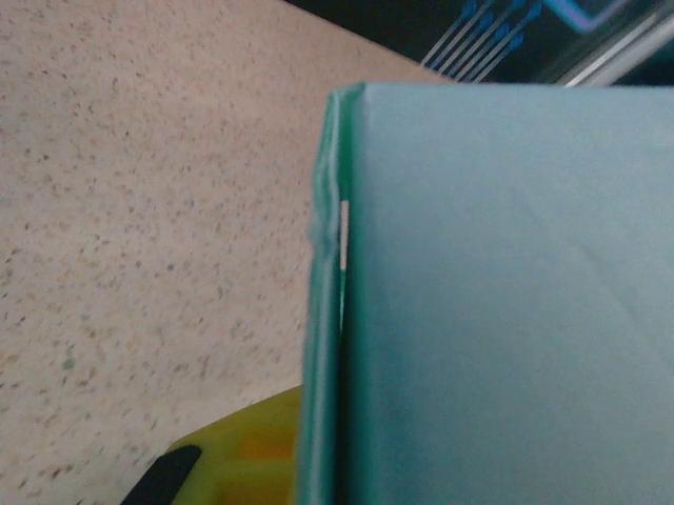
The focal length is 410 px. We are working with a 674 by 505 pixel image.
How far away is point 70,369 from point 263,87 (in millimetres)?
247

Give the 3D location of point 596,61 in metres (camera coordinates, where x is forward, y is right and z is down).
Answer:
(0.619, 0.397, -0.291)

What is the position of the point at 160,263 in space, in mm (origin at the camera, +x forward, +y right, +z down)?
(207, -89, 6)

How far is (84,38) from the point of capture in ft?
0.82

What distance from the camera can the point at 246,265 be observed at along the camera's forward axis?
9.30 inches

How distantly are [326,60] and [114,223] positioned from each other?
28.8cm

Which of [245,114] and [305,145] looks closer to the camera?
[245,114]

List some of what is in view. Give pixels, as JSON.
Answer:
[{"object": "card", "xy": [506, 305]}]

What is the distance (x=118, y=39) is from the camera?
0.26 meters

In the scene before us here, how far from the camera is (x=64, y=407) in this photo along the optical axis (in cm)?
15.7

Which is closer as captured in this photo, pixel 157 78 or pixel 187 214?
pixel 187 214

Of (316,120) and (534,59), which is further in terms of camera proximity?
(534,59)

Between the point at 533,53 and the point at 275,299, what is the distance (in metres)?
0.57

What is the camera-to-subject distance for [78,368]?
165 mm

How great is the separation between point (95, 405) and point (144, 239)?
8.2 cm

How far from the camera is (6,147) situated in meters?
0.19

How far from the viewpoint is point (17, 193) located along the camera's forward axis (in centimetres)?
18.4

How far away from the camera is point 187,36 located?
30.5 cm
